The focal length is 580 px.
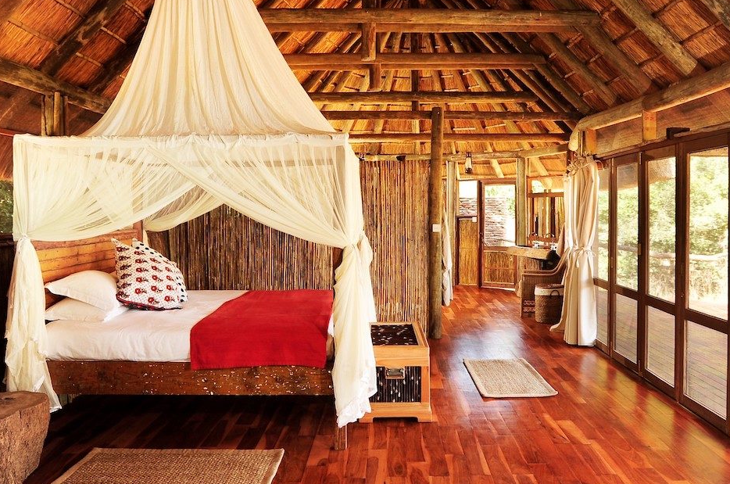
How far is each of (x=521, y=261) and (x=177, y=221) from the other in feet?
17.1

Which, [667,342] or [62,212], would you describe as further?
[667,342]

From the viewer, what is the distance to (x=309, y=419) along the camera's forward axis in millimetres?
3659

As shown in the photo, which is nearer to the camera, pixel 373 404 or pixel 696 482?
pixel 696 482

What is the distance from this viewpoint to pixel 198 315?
3.67m

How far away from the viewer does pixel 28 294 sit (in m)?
3.16

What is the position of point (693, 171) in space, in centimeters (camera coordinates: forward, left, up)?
(384, -215, 46)

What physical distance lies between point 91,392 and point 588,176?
14.8ft

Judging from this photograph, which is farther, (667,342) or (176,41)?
(667,342)

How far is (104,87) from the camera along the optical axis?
4564 millimetres

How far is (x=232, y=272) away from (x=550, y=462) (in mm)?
3396

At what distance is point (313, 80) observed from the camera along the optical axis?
7.14 meters

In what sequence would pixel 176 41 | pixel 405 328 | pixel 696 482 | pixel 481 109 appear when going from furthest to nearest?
pixel 481 109, pixel 405 328, pixel 176 41, pixel 696 482

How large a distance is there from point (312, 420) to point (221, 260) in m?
2.27

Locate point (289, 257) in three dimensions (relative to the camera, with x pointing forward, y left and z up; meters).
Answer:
(5.49, 0.72, -0.15)

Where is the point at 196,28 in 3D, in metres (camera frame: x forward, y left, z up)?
(3.31, 0.98, 1.24)

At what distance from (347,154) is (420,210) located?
279 centimetres

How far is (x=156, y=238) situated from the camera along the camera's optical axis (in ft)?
17.4

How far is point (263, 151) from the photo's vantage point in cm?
315

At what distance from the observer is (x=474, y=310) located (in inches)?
289

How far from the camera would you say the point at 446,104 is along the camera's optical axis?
6995mm

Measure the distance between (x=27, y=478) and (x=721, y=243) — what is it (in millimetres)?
4038

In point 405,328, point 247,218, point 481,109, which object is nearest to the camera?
point 405,328
